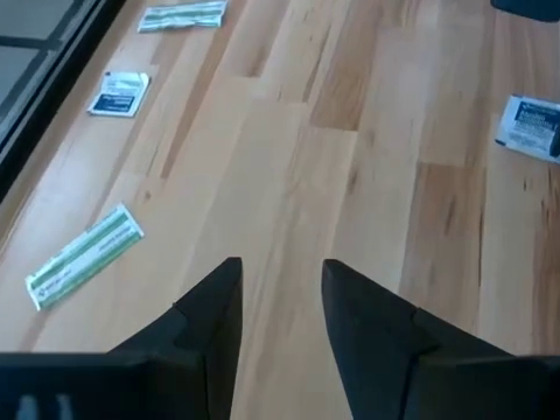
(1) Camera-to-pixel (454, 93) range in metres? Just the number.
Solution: 0.298
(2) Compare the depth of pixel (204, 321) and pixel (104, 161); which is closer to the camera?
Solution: pixel (204, 321)
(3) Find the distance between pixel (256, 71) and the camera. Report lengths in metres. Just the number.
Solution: 0.336
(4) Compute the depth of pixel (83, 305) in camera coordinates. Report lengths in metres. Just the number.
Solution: 0.254
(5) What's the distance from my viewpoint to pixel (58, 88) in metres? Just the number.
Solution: 0.349
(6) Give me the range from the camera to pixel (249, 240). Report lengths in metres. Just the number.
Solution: 0.262
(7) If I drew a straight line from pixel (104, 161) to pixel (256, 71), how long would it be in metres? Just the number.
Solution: 0.154
